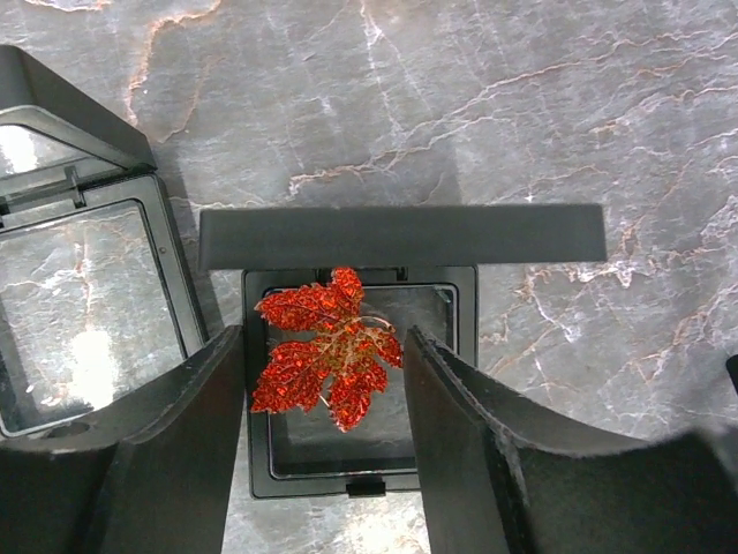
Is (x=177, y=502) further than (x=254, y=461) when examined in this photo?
No

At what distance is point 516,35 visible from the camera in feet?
0.517

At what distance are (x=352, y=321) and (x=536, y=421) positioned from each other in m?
0.071

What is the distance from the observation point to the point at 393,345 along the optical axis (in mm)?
147

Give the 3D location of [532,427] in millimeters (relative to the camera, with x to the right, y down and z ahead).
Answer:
(24, 22, 76)

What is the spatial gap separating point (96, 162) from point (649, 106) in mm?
166

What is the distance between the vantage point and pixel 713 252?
0.562 ft

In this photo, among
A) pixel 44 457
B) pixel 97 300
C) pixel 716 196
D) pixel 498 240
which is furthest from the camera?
pixel 716 196

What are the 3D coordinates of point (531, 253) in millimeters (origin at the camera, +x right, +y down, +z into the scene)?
(31, -5, 100)

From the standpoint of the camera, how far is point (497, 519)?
0.211 ft

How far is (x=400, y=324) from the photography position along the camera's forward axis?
0.155 metres

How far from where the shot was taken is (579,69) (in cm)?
16.1

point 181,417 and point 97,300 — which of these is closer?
point 181,417

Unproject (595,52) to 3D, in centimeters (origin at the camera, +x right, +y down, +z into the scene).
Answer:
(7.1, -7.0, 16.2)

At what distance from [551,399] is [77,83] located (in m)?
0.176

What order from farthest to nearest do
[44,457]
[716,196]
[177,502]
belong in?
[716,196] > [177,502] > [44,457]

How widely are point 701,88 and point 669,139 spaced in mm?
19

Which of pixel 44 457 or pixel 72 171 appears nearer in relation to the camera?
pixel 44 457

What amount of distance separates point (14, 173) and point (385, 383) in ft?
0.369

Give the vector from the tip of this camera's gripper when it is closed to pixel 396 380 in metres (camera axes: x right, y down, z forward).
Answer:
(0.022, 0.015, 0.009)

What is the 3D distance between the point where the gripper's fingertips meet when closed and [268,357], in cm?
1.8

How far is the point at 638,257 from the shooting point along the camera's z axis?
16.8cm

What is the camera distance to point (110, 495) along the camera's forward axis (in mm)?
51

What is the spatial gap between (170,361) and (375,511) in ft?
0.267

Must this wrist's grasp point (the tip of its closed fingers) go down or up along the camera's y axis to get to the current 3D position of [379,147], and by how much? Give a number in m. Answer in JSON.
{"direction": "up", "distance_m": 0.057}

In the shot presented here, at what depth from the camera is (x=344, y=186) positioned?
0.153 metres

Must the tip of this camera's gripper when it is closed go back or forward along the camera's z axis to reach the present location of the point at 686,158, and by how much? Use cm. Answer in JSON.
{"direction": "forward", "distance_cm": 1.9}
